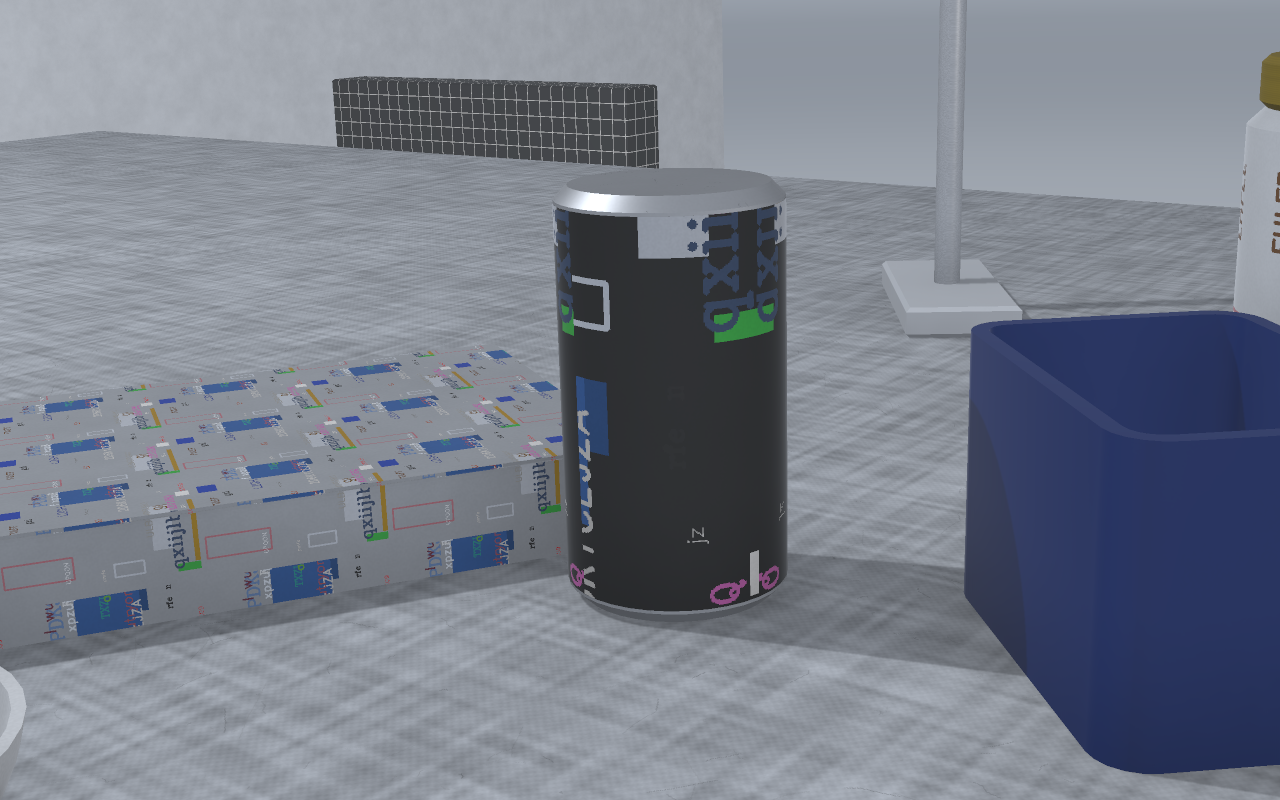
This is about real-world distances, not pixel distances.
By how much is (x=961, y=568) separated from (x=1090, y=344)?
0.080 metres

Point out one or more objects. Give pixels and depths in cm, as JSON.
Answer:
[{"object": "can", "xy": [673, 389], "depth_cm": 43.2}]

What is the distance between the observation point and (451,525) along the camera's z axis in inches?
19.39

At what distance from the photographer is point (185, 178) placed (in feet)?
4.828

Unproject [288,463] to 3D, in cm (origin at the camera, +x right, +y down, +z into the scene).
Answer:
(-11.1, 2.0, 50.2)

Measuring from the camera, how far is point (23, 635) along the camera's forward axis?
0.451 metres

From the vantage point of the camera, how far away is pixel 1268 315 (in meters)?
0.463

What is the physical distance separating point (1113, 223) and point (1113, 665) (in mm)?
778

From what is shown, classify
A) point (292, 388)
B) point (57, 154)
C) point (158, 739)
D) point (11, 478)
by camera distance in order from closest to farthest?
point (158, 739) → point (11, 478) → point (292, 388) → point (57, 154)

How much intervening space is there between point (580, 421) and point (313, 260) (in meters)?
0.628

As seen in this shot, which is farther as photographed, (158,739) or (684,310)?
(684,310)

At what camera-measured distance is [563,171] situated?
1.442m

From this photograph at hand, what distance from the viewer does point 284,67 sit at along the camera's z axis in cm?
418.5

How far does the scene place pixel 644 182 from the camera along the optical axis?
44.9 cm

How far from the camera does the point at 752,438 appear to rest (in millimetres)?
444

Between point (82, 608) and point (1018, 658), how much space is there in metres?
0.262

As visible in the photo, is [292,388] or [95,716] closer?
[95,716]

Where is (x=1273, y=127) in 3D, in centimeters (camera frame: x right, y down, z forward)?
(18.0, -7.8, 45.4)
